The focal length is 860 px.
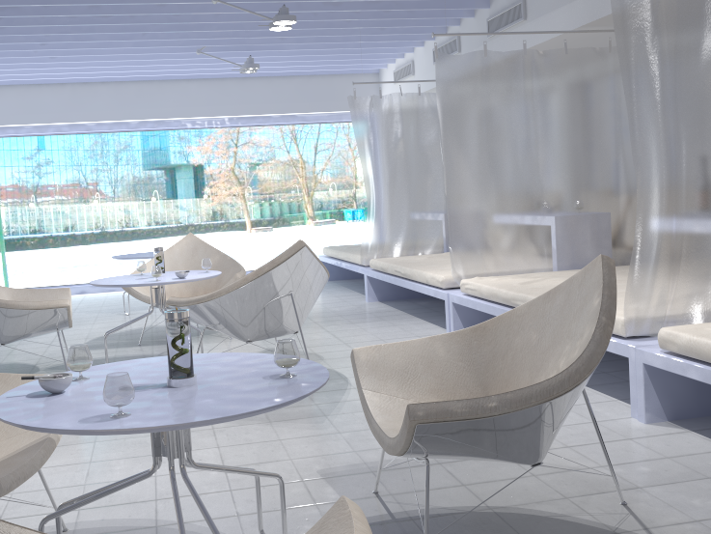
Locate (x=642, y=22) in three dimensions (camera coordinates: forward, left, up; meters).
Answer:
(3.39, -1.13, 0.96)

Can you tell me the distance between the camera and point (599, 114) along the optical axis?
19.0ft

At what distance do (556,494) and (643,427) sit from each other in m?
0.85

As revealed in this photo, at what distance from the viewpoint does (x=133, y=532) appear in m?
2.59

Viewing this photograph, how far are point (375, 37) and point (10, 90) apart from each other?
169 inches

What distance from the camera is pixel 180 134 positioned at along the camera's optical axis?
11.8 metres

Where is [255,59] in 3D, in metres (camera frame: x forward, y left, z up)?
(9.11, 1.08, 2.23)

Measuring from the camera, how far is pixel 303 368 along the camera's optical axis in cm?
225

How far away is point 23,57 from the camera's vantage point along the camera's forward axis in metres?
7.93

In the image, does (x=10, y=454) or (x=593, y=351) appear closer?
(x=593, y=351)

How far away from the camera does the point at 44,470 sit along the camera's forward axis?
325cm

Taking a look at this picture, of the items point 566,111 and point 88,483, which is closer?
point 88,483

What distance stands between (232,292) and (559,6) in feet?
10.6

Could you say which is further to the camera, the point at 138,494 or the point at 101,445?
the point at 101,445

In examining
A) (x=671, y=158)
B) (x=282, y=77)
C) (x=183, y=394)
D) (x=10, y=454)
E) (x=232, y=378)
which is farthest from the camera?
(x=282, y=77)

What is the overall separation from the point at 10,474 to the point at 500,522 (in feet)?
4.52

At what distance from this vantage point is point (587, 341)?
2275 mm

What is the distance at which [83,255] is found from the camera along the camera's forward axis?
1156 centimetres

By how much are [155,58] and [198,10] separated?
6.96 feet

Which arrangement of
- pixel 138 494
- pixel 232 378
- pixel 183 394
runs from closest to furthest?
pixel 183 394 → pixel 232 378 → pixel 138 494

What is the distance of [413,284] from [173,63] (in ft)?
13.6

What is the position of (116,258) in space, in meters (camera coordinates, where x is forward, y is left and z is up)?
(7.77, 2.19, 0.08)

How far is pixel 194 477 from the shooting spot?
10.1 feet
